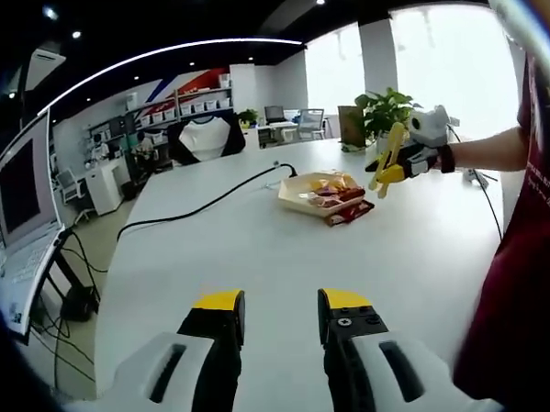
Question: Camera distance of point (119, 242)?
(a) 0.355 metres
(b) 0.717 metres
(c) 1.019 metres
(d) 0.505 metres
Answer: a

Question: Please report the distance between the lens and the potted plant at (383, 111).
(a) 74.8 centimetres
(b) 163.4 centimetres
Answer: a

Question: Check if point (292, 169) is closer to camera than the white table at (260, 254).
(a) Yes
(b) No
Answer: b

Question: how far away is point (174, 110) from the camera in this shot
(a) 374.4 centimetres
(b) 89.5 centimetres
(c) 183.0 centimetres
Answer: a

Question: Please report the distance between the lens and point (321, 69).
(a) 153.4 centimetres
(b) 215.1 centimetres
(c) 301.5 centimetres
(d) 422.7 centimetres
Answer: c

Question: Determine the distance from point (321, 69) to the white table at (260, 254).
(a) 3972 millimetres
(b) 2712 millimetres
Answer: a

